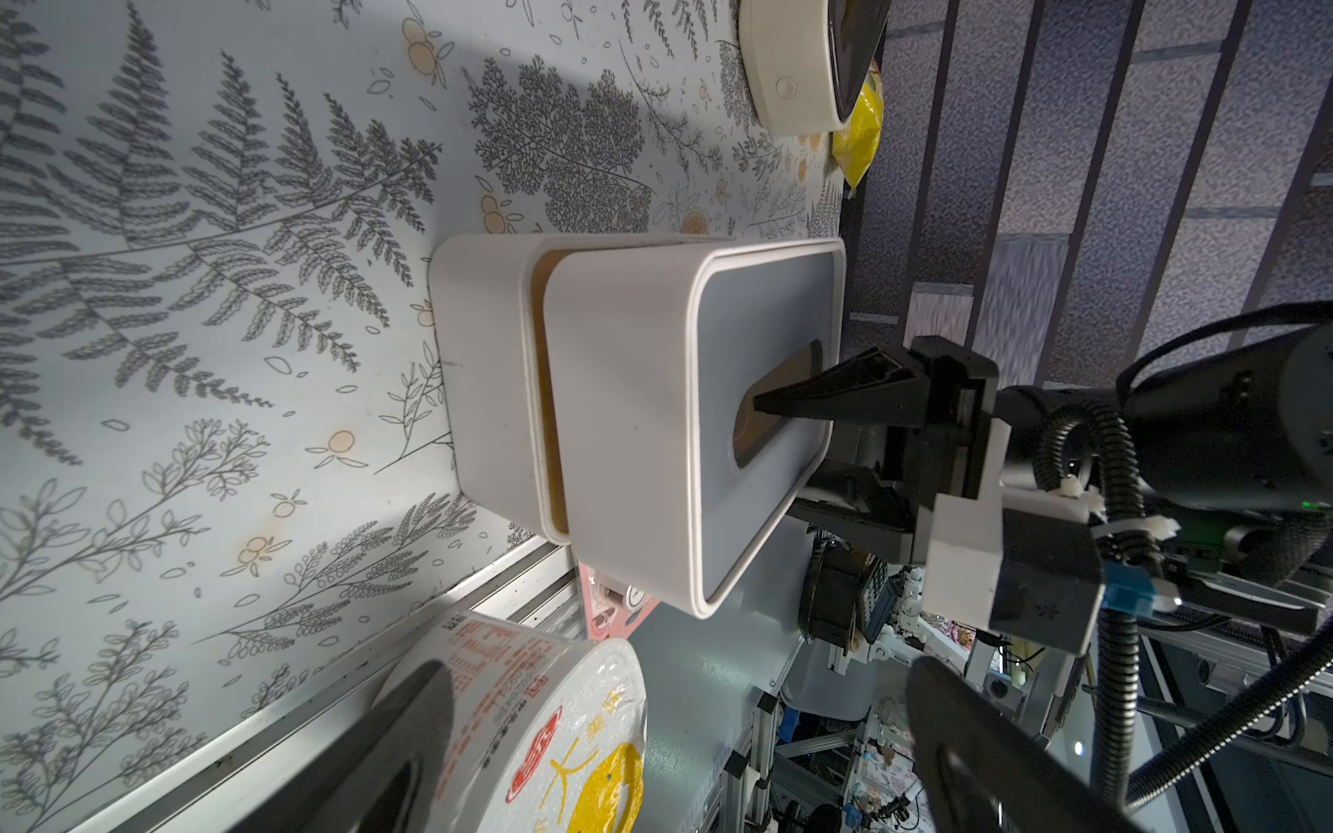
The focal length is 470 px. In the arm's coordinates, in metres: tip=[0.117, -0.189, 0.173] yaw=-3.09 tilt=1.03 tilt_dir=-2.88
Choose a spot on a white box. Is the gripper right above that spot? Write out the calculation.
White box: at (491, 375)
Where the gripper would land: (314, 494)
Gap right in the picture ≈ 0.052 m
Gap up in the picture ≈ 0.036 m
Picture right, in the arm's axes = (cos(yaw), sin(yaw)) = (cos(-3.09), sin(-3.09)) = (-0.999, -0.052)
Picture up, in the arm's axes = (-sin(yaw), cos(yaw)) = (0.052, -0.999)
Move = gap right · picture right + gap up · picture up = 0.052 · (-0.999, -0.052) + 0.036 · (0.052, -0.999) = (-0.050, -0.039) m
Goal = tip + move = (0.117, -0.189) + (-0.050, -0.039) = (0.067, -0.228) m
Length of the move = √((-0.050)² + (-0.039)²) = 0.063 m
Lined up (within 0.02 m)? 0.063 ≥ 0.02, so no
